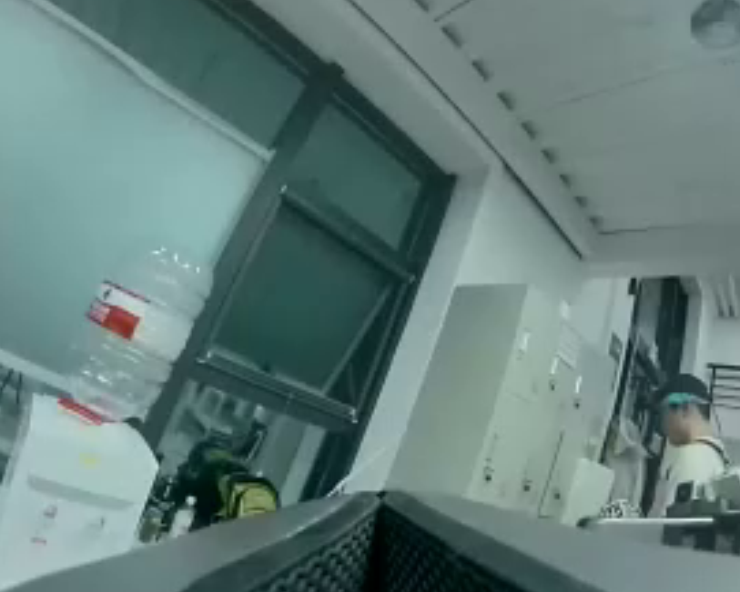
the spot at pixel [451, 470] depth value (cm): 146.4
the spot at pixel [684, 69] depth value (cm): 144.0
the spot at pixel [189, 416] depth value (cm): 174.0
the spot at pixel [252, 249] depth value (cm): 163.9
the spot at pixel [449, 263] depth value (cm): 205.2
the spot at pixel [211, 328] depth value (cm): 153.7
